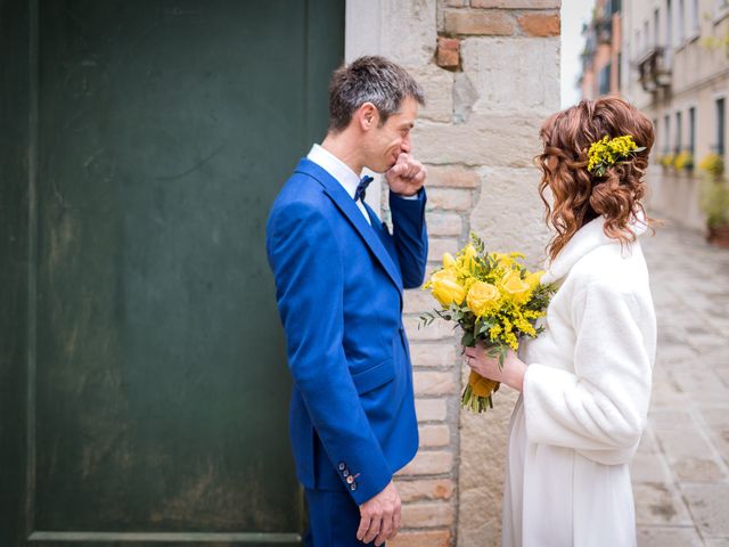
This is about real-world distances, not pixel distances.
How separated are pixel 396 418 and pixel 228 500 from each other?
1.28 meters

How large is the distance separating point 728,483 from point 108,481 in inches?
136

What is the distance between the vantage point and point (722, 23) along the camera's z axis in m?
16.0

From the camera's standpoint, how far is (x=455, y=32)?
2.85 metres

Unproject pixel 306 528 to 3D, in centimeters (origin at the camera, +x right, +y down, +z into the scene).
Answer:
(-23, 103, 311)

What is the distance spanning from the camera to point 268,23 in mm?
2945

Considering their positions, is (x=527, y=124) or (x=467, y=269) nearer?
(x=467, y=269)

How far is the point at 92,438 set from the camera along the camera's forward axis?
3061 mm

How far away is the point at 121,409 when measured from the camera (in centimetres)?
306

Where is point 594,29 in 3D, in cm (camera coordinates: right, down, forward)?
(1062, -1131, 3556)

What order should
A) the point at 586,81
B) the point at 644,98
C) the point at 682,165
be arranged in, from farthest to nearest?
the point at 586,81 > the point at 644,98 > the point at 682,165

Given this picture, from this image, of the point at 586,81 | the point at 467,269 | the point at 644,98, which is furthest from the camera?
the point at 586,81

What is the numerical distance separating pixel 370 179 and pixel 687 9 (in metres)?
19.9

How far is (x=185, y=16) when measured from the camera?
2934 mm

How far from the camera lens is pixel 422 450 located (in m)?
2.94

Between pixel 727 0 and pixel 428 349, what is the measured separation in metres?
15.1

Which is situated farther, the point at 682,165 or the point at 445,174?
the point at 682,165

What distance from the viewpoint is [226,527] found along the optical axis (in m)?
3.13

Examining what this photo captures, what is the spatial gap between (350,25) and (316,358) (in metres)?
1.48

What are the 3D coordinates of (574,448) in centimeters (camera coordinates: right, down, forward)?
(54, 45, 198)

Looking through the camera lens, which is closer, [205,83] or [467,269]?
[467,269]

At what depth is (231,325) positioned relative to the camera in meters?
3.06

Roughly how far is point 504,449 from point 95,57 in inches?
85.3
